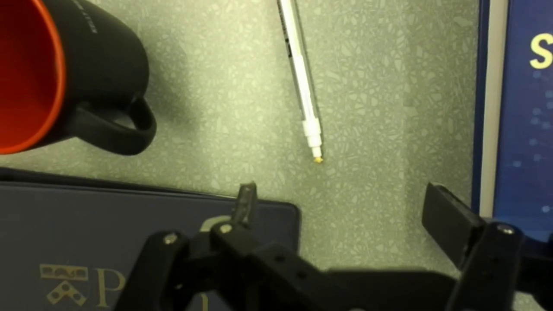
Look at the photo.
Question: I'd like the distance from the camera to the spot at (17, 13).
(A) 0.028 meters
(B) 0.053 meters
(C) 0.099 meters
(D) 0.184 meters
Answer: D

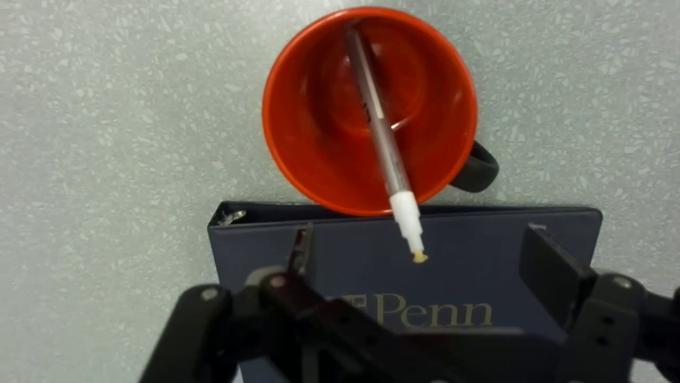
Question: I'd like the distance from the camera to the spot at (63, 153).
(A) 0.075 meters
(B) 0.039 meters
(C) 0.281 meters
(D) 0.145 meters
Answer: C

